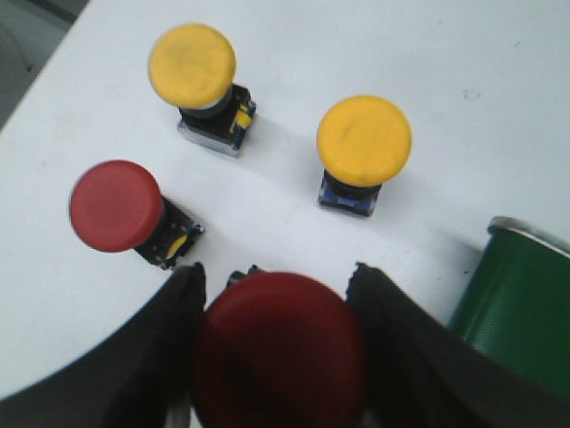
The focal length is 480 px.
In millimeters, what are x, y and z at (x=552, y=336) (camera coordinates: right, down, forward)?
(96, 44, 178)

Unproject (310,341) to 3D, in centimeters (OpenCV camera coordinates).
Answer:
(0.6, 2.8, 10.7)

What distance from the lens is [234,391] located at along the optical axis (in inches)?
4.15

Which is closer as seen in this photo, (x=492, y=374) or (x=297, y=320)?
(x=492, y=374)

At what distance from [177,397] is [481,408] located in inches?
2.36

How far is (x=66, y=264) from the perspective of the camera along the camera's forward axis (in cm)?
26.9

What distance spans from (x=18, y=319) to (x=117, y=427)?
0.780 ft

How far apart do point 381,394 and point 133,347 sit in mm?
52

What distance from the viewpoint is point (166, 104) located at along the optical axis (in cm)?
28.1

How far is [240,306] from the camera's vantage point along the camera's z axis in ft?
0.358

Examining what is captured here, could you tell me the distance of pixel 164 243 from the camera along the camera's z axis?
8.95 inches

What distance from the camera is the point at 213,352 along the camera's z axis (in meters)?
0.108

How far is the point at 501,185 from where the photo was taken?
0.854 ft

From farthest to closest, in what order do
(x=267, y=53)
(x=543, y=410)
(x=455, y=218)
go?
(x=267, y=53) > (x=455, y=218) > (x=543, y=410)

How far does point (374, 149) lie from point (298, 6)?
14.2 cm

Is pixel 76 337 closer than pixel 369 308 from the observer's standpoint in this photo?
No

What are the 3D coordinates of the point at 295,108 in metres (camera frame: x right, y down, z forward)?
(0.006, -0.062, 0.276)

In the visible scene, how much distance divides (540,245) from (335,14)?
0.591 ft

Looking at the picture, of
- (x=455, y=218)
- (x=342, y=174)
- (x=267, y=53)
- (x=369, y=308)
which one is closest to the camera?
(x=369, y=308)

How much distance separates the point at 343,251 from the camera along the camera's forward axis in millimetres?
259

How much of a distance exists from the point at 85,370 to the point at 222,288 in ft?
0.606

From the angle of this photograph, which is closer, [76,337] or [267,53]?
[76,337]

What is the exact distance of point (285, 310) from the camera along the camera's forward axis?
109 mm
